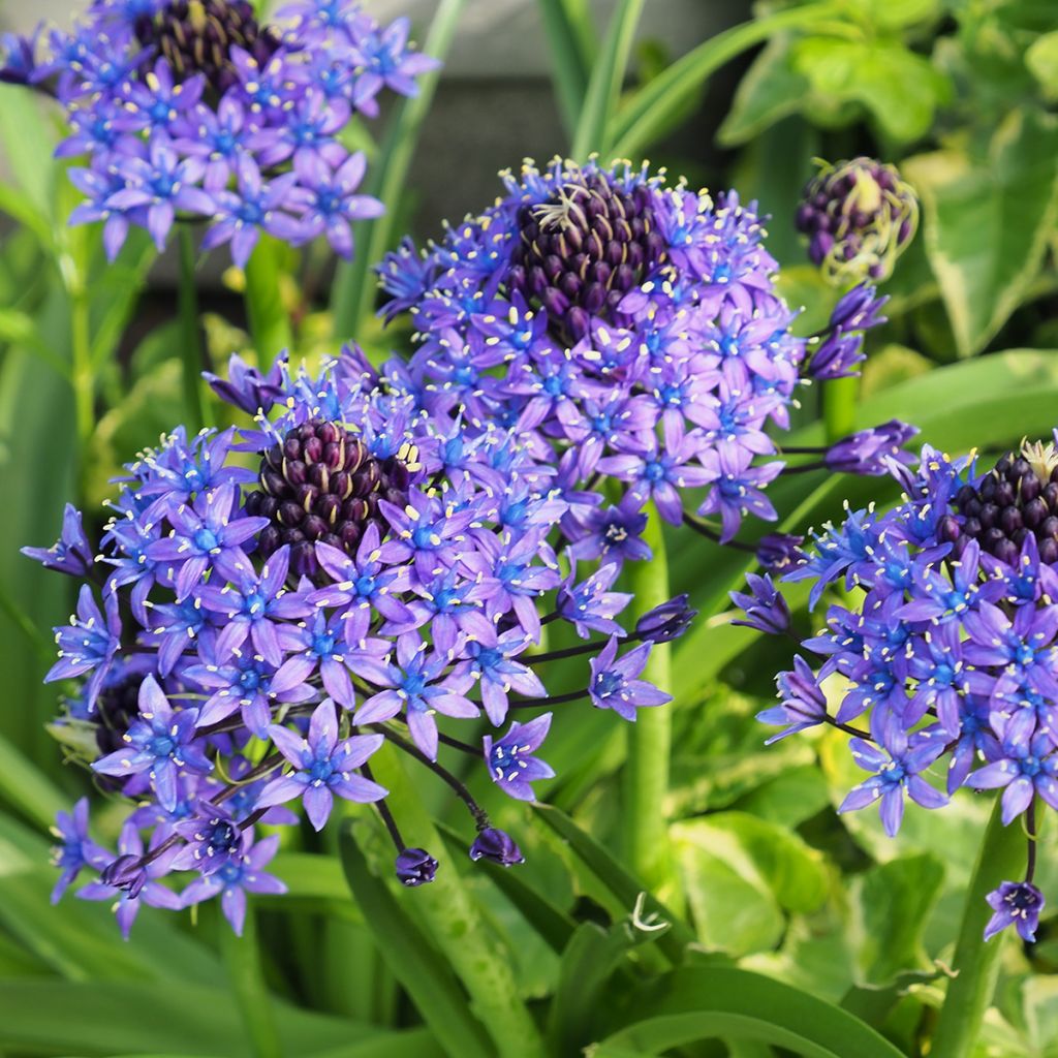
To grasp the green stem at (649, 733), the gripper must open about 9 millimeters.
The real width of the flower cluster at (317, 630) is roughly 97 millimeters.
Checking the dark purple flower bud at (857, 219) against the flower cluster at (317, 630), the one with less depth is the flower cluster.
